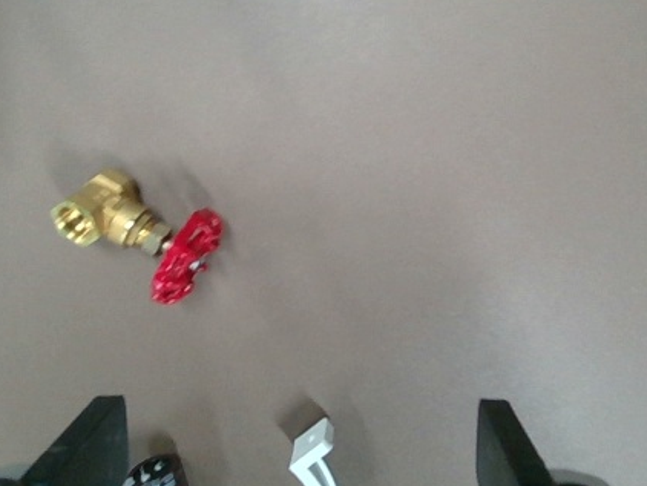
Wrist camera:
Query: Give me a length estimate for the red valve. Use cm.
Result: 5 centimetres
